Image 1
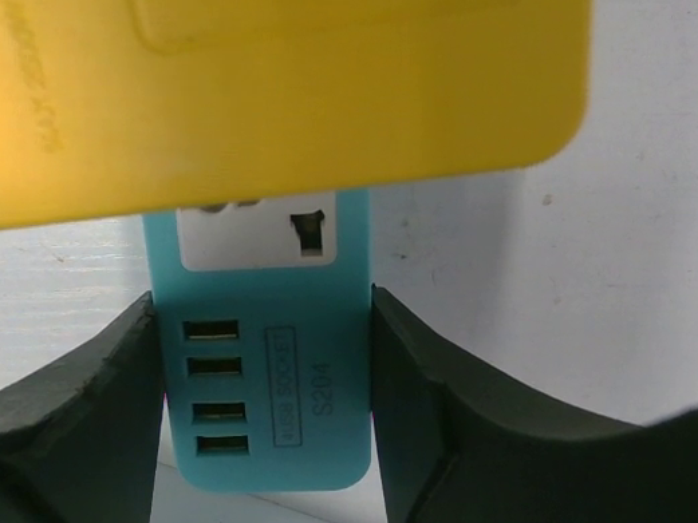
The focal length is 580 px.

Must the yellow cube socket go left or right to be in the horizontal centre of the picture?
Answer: right
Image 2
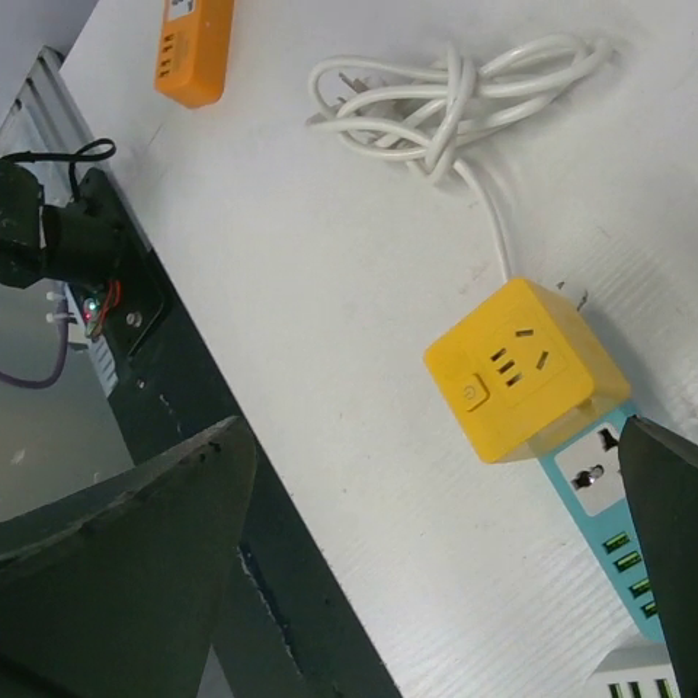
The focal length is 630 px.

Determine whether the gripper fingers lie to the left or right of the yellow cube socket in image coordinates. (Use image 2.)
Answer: left
